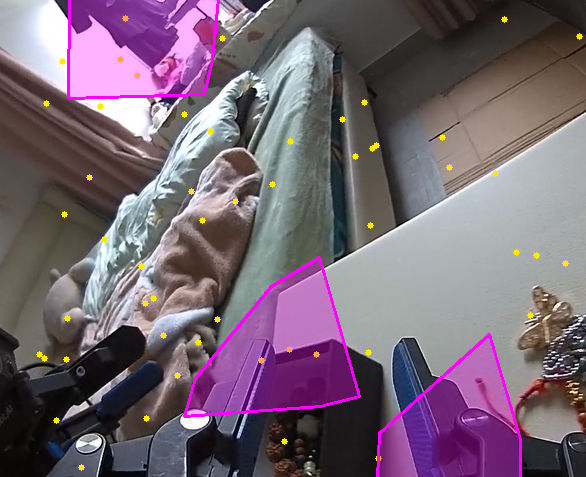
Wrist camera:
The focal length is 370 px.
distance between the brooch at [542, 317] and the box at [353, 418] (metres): 0.137
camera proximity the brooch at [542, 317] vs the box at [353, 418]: brooch
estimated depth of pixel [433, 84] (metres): 1.254
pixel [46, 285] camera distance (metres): 1.883
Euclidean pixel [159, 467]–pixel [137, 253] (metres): 1.100
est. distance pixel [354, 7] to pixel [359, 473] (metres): 1.674
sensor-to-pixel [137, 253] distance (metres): 1.063
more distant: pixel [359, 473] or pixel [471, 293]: pixel [471, 293]
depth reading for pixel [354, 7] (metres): 1.374
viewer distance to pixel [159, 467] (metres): 0.061
